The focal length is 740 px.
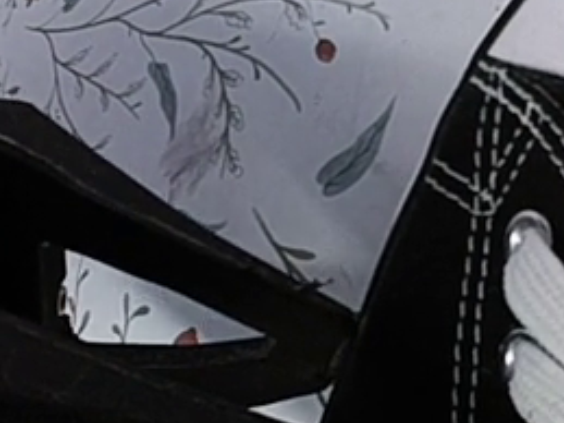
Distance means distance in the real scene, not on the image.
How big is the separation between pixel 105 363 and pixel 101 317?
0.138m

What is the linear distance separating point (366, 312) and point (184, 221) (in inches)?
1.38

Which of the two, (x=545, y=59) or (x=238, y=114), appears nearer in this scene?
(x=545, y=59)

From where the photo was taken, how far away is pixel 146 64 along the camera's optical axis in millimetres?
243

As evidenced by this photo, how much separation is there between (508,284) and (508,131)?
0.92 inches

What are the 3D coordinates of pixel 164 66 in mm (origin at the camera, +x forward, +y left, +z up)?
(235, 38, 46)

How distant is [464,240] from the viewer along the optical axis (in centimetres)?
11.0

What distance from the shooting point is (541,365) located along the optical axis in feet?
0.300

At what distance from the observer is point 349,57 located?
7.13 inches

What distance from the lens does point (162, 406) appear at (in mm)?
88

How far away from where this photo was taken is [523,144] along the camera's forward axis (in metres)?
0.103

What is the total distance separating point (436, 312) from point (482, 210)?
0.69 inches

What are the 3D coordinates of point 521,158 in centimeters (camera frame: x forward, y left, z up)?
(10.3, -3.4, 0.8)

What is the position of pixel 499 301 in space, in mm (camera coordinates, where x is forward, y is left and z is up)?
(103, -31, -13)

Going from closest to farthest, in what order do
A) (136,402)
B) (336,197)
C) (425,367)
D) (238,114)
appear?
(136,402) → (425,367) → (336,197) → (238,114)

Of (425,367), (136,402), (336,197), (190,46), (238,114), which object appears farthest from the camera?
(190,46)

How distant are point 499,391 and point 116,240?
67 mm

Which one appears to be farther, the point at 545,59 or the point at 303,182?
the point at 303,182

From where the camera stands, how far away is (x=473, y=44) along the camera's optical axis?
15.7 cm

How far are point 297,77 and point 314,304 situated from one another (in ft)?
0.271

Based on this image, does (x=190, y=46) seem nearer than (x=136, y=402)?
No

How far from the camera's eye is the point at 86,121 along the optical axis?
26.0 centimetres

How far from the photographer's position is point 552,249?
0.095 meters
